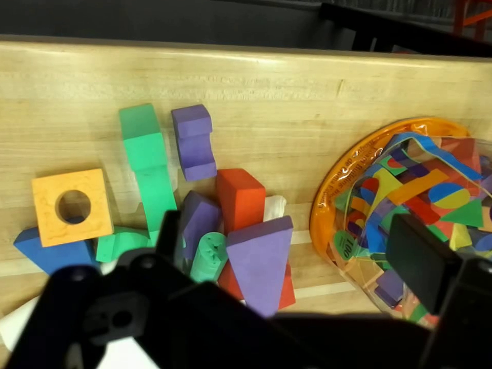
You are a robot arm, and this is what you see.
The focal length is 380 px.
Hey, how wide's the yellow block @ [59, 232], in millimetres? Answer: 74 millimetres.
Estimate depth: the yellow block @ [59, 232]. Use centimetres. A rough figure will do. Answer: 40 centimetres.
